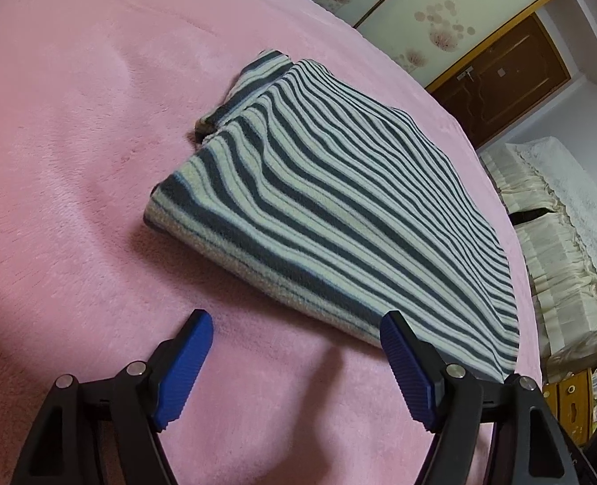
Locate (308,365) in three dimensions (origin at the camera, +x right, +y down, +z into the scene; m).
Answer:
(0.004, 0.054, 0.111)

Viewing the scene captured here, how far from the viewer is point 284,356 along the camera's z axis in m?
0.107

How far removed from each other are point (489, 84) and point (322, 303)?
10.063 ft

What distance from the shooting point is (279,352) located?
107 mm

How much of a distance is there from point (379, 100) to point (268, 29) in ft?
0.691

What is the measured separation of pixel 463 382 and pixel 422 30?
85.76 inches

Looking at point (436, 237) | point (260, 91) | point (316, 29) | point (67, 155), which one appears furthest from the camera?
point (316, 29)

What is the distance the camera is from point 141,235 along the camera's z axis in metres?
0.097

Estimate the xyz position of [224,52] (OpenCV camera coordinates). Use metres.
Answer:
(-0.067, -0.173, 0.198)

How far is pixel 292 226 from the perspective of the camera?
13.2 cm

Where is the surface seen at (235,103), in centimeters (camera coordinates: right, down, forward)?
(-3.8, -8.4, 14.7)

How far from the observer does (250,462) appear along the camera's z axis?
0.078 metres

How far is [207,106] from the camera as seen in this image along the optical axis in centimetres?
15.0

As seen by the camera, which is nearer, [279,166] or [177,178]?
[177,178]

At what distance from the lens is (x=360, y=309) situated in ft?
0.434

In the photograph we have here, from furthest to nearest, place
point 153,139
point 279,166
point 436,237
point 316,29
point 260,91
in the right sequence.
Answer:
point 316,29, point 436,237, point 260,91, point 279,166, point 153,139

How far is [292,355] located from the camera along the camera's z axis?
0.110 meters

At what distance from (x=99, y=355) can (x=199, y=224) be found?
2.42 inches

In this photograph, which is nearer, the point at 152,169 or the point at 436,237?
the point at 152,169

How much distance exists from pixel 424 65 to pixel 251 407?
223.3 centimetres

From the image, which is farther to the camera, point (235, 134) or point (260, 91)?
point (260, 91)

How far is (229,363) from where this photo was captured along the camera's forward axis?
0.094 metres
